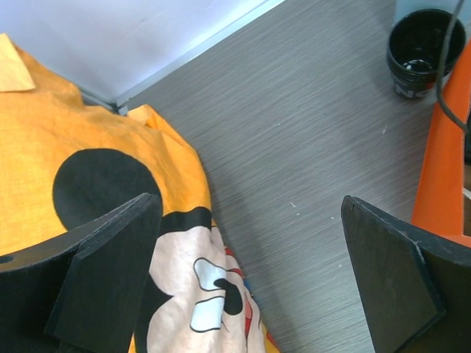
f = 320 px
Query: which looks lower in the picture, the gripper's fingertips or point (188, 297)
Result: Point (188, 297) is lower in the picture.
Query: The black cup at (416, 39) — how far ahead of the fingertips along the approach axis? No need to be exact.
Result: Something like 33cm.
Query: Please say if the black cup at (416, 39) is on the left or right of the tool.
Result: From what I can see, right.
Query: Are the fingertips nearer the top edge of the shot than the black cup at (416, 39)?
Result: No.
